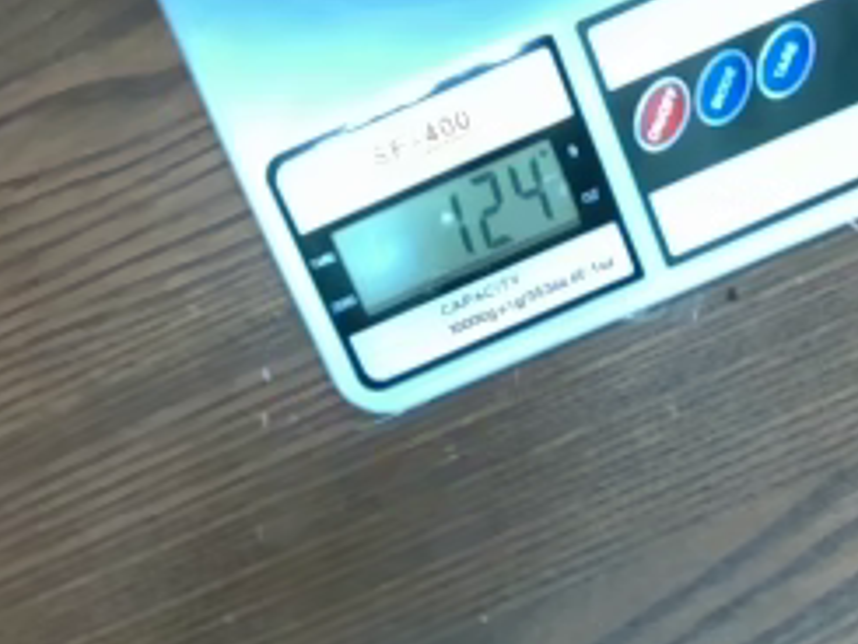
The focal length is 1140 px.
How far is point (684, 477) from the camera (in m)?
0.281
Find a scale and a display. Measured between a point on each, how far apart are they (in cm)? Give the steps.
Scale: pixel (569, 57), depth ≈ 24.4 cm
Display: pixel (499, 208), depth ≈ 25.2 cm
Difference across the image ≈ 3.4 cm
Depth difference = 25.2 - 24.4 = 0.8 cm
Straight-line distance = sqrt(difference across the image^2 + depth difference^2) = sqrt(3.4^2 + 0.8^2) = 3.5 cm
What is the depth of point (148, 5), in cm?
26.2
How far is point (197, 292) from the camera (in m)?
0.273
